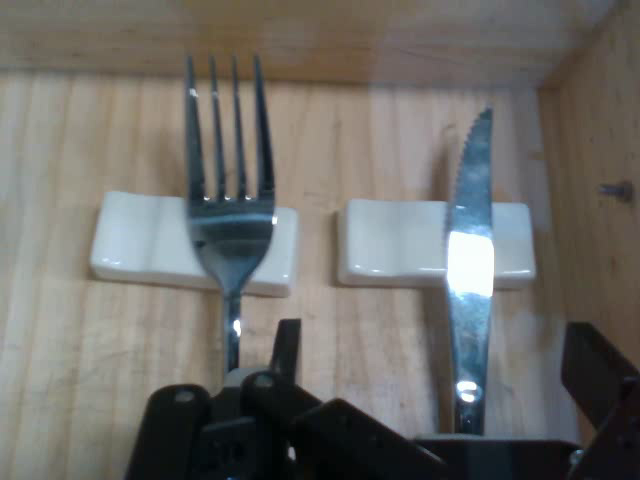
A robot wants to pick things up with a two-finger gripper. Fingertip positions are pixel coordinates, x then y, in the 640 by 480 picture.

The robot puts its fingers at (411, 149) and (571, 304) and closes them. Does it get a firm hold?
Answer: No

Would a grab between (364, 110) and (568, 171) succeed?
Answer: No

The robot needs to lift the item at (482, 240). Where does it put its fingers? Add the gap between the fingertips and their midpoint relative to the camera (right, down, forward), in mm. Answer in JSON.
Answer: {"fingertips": [[402, 177], [524, 334]], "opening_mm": 79, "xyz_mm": [56, 6, 243]}

